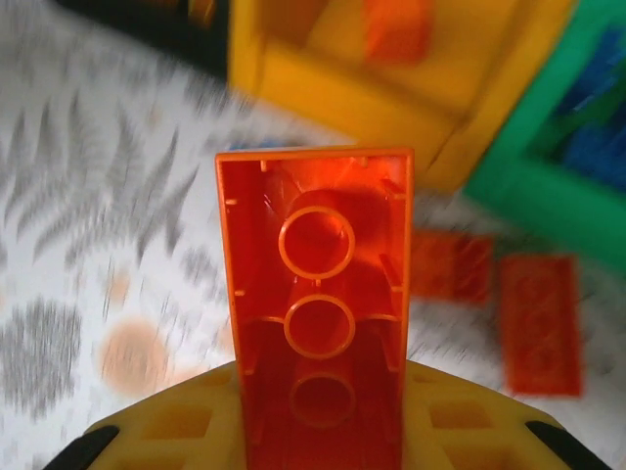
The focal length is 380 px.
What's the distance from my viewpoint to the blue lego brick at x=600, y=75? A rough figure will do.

approx. 0.16 m

